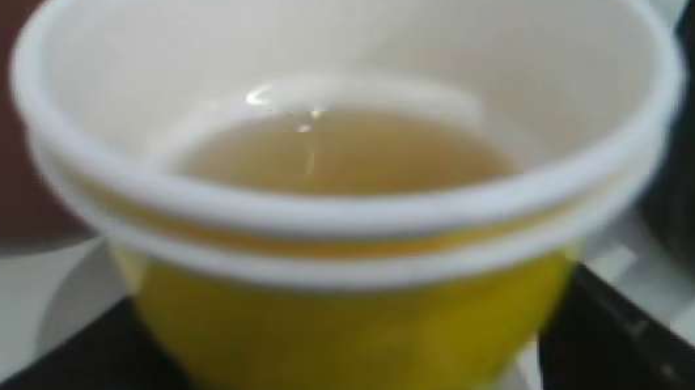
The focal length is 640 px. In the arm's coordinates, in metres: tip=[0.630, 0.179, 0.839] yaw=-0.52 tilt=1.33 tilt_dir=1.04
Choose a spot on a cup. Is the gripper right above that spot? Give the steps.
Cup: at (505, 29)
Where the gripper would land: (366, 368)
Gap right in the picture ~ 0.018 m
Gap up in the picture ~ 0.011 m
Picture right, in the arm's axes = (cos(yaw), sin(yaw)) = (cos(-0.52), sin(-0.52)) = (0.868, -0.497)
Picture up, in the arm's axes = (-sin(yaw), cos(yaw)) = (0.497, 0.868)
Move = gap right * picture right + gap up * picture up = 0.018 * (0.868, -0.497) + 0.011 * (0.497, 0.868) = (0.021, 0.001) m
Goal = tip + move = (0.630, 0.179) + (0.021, 0.001) = (0.651, 0.180) m
Length of the move = sqrt(0.021**2 + 0.001**2) = 0.021 m
Lined up (within 0.02 m)? 0.021 >= 0.02, so no
